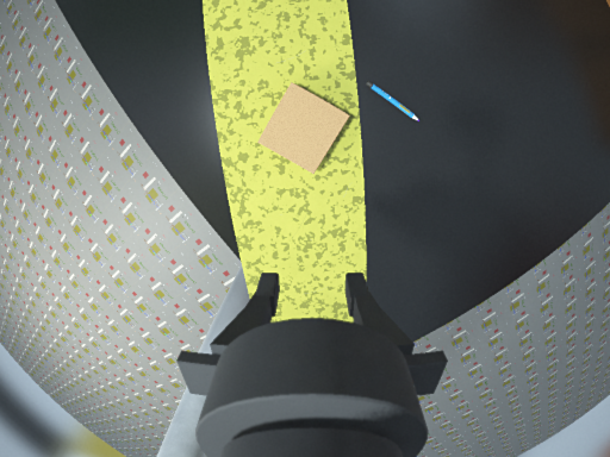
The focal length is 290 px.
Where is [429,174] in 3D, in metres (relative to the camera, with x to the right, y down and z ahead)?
(0.180, -0.078, 0.393)

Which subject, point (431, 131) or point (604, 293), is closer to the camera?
point (431, 131)

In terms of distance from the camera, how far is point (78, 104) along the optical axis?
1040 mm

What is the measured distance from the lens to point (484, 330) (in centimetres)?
138.7

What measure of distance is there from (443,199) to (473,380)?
1.824m

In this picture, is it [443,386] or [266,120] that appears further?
[443,386]

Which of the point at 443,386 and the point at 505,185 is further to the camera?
the point at 443,386

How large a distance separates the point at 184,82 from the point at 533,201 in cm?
58.8

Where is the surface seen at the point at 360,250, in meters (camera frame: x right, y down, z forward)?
(0.085, 0.034, 0.446)

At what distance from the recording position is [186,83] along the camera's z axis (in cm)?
36.3

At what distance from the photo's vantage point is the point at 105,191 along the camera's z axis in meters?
1.206

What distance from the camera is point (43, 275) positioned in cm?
147.9

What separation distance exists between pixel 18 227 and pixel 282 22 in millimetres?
2237

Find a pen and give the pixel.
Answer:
(391,100)

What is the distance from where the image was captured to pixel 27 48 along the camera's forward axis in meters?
0.897

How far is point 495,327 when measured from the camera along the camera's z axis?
137.9 centimetres

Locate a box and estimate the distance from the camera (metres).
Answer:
(303,127), 0.350 metres

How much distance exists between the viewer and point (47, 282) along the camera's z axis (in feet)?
4.921

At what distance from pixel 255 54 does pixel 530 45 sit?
0.424 metres
